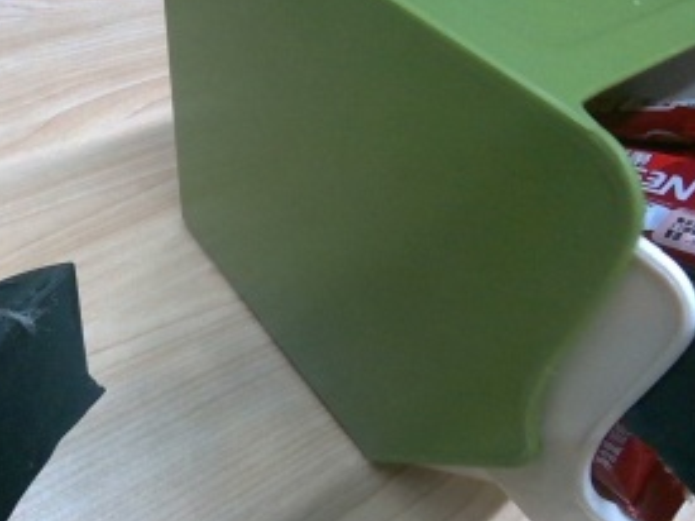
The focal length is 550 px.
Looking at this photo, is the green lid at x=390, y=206 or the white tray at x=643, y=385 farther from where the picture was taken? the green lid
Looking at this photo, is the spot at x=276, y=266 or the spot at x=64, y=31 farther from where the picture was taken? the spot at x=64, y=31
Looking at this photo, is the spot at x=385, y=64 or the spot at x=334, y=352 farther from where the picture was taken? the spot at x=334, y=352
Looking at this photo, is the spot at x=180, y=31 or the spot at x=552, y=269 farther from where the picture was taken? the spot at x=180, y=31
Work out how far the white tray at x=643, y=385 is from the green lid at x=390, y=206. around 5.4 cm
